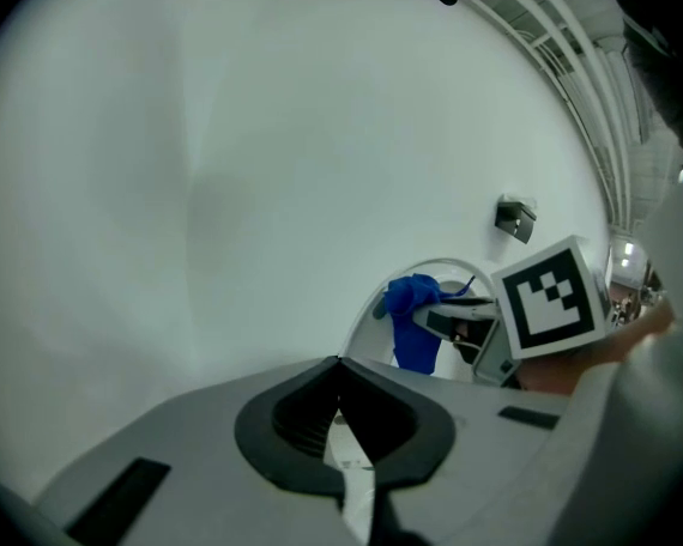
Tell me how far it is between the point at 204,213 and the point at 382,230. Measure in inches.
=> 19.0 in
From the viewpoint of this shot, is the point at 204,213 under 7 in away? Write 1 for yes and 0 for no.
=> 0
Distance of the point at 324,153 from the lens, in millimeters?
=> 415 mm
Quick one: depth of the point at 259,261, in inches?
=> 17.6 in
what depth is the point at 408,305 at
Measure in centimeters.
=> 21.3 cm
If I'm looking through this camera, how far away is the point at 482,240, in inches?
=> 23.1 in
